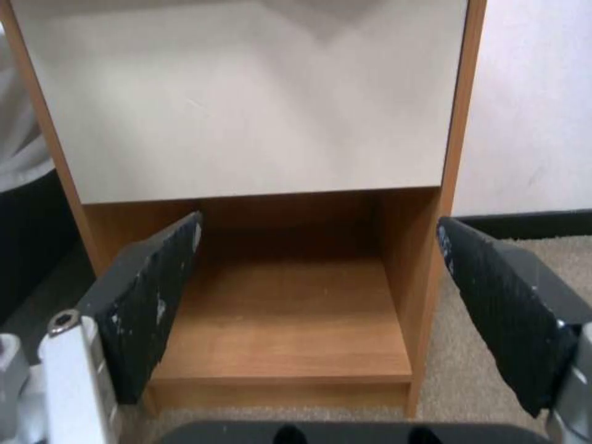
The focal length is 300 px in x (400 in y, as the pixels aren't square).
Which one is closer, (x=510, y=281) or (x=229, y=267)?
(x=510, y=281)

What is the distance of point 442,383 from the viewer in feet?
1.627

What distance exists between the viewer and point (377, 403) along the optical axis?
46.3 centimetres

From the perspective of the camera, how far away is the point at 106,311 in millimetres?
73

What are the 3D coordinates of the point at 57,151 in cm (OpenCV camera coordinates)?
(-22.7, -5.0, 28.3)

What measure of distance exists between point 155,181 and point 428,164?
25.7cm

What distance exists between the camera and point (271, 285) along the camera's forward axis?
1.841 ft

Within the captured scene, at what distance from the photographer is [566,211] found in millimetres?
638

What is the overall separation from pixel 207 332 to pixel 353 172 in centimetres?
33.9

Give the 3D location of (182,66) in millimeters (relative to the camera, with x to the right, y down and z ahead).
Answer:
(-93, -95, 246)

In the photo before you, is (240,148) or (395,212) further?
(395,212)

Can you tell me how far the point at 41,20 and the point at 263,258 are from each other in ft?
1.449

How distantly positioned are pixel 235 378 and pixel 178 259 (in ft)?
1.214

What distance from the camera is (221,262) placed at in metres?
0.617

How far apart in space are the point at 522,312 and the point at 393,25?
197mm

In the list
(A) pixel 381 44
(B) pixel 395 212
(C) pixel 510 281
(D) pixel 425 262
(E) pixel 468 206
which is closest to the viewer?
(C) pixel 510 281

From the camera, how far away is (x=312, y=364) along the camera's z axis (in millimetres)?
442

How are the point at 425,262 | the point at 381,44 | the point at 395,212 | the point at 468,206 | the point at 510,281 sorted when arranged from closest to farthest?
the point at 510,281 → the point at 381,44 → the point at 425,262 → the point at 395,212 → the point at 468,206

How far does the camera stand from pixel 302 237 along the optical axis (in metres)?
0.657

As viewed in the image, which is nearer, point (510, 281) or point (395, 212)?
point (510, 281)

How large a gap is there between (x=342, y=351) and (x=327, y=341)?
0.027 metres

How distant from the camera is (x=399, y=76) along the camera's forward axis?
243 millimetres

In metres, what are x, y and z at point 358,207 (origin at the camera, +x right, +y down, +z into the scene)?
(0.135, -0.023, 0.658)
